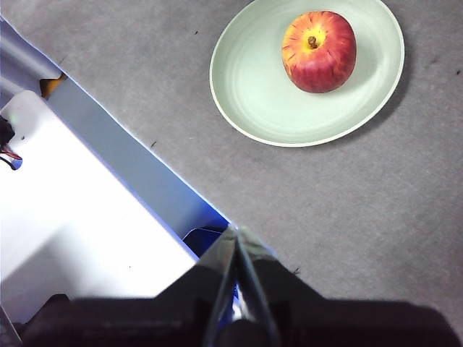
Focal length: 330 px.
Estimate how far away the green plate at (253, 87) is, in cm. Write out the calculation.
True size ~ 19.5 cm
Edge pixels: (209, 73), (401, 73)
Apparent size = 401 - 209 = 192 px
Distance = focal length * true size / apparent size = 330 * 19.5 / 192 = 33.5 cm
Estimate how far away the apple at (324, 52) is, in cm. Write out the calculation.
True size ~ 6.7 cm
Edge pixels: (281, 52), (356, 52)
Apparent size = 356 - 281 = 75 px
Distance = focal length * true size / apparent size = 330 * 6.7 / 75 = 29.5 cm
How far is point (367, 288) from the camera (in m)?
0.28
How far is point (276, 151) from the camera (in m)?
0.34
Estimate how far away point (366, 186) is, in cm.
30.8
